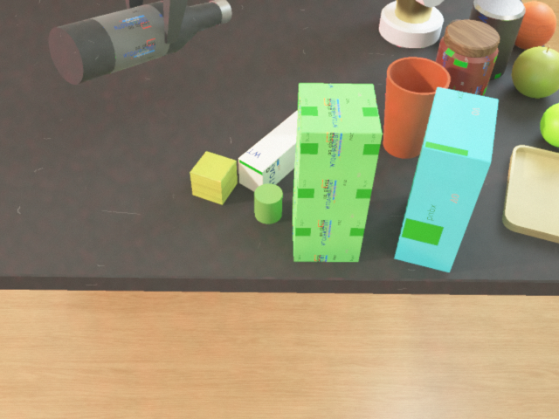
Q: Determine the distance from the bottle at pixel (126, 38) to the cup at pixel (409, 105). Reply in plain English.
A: I get 33.5 cm.
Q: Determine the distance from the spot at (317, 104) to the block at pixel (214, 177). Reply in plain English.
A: I get 19.4 cm.
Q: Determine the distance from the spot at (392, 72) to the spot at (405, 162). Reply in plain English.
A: I get 12.1 cm.
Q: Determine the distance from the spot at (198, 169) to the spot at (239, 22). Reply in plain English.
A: I get 40.2 cm.
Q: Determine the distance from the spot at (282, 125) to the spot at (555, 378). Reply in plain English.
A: I get 125.9 cm.
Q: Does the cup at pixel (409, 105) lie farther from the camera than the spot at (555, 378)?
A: nope
